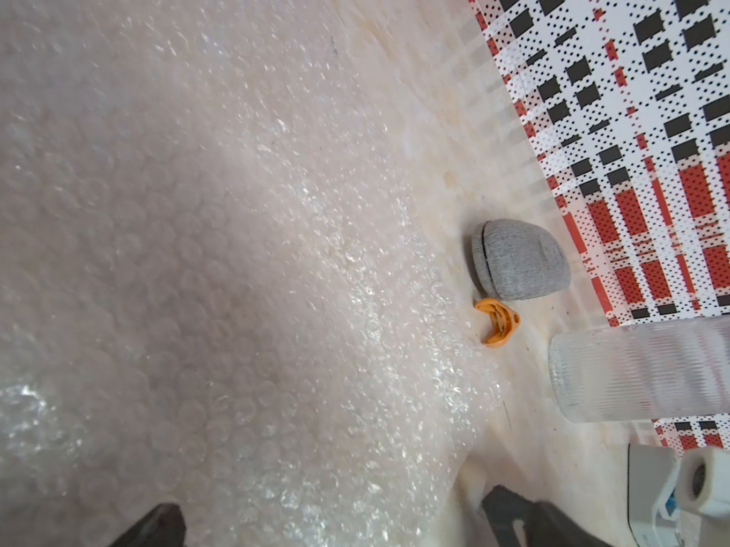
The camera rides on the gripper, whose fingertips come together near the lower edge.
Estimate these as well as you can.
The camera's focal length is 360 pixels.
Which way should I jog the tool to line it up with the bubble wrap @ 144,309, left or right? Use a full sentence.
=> With respect to the fingers, the bubble wrap @ 144,309 is located on the left.
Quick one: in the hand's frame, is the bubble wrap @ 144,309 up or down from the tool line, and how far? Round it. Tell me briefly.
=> Move 4 cm up.
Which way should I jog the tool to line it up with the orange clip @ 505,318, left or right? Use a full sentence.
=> With respect to the fingers, the orange clip @ 505,318 is located on the right.
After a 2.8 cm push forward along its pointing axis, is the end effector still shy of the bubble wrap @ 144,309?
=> yes
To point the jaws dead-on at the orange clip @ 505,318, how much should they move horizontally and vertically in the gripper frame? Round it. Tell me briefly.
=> Shift 12 cm right and 4 cm down.
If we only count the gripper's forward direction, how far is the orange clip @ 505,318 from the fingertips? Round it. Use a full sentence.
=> The orange clip @ 505,318 lies ahead of the gripper tips, along the gripper axis, by 19 cm.
